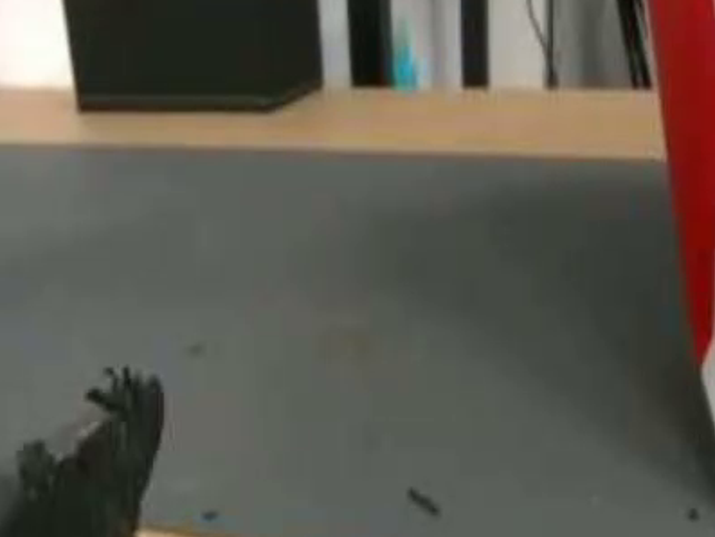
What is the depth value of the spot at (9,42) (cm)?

104.6 cm

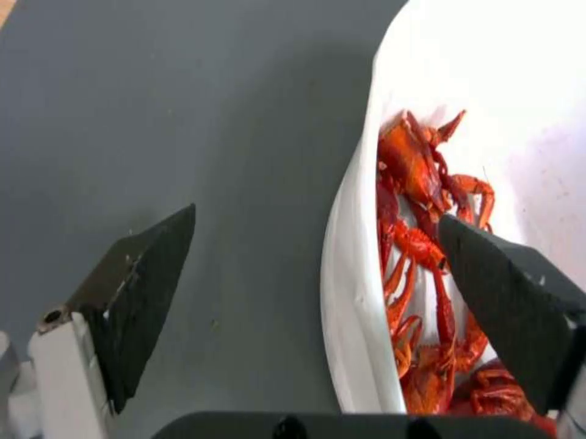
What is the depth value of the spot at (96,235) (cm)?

15.5 cm

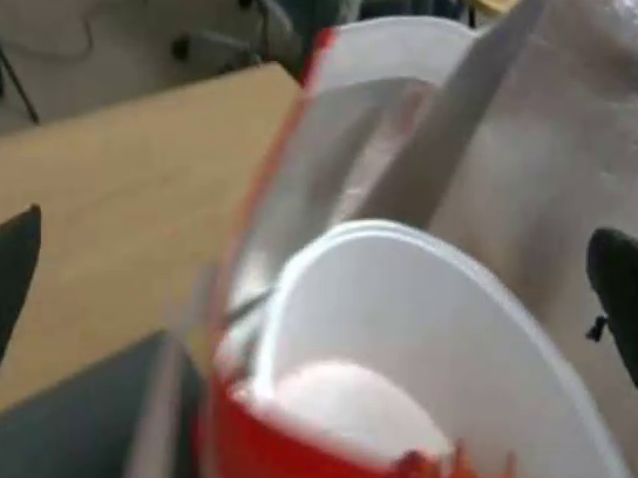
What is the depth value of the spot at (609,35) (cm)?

32.5 cm

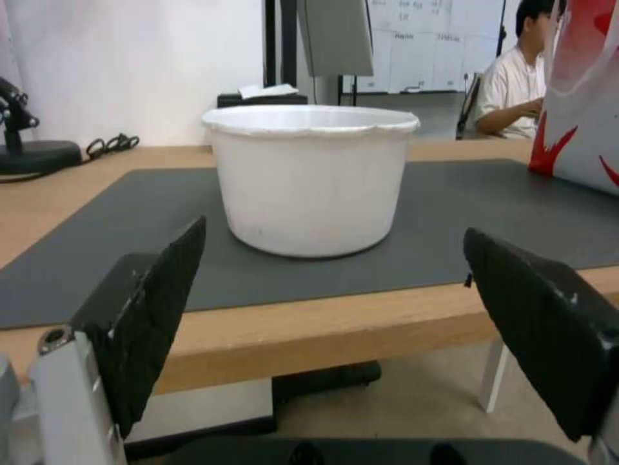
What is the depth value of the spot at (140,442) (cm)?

103.4 cm

